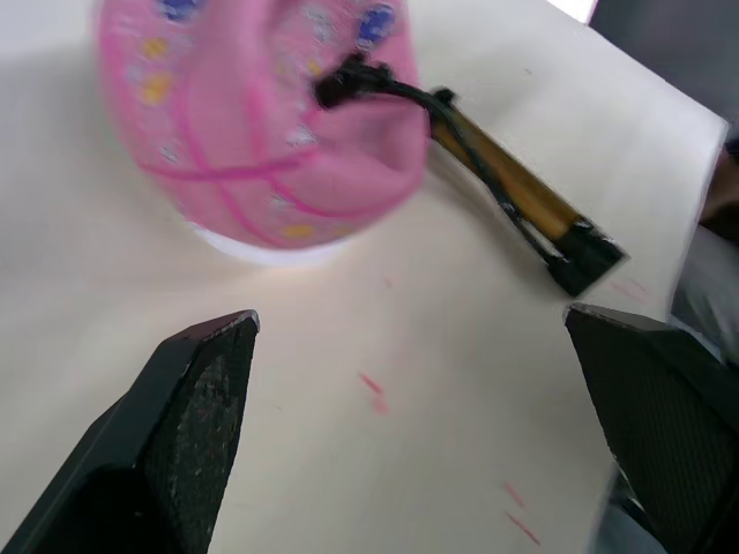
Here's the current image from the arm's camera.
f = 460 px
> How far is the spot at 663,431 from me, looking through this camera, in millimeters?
Roughly 70 millimeters
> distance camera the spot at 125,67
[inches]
Roughly 6.7 inches
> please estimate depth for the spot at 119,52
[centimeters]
Roughly 17.1 centimeters
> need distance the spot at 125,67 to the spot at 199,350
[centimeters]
Roughly 15.0 centimeters
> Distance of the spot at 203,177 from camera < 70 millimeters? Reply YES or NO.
NO
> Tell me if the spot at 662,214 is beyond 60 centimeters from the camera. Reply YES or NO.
NO
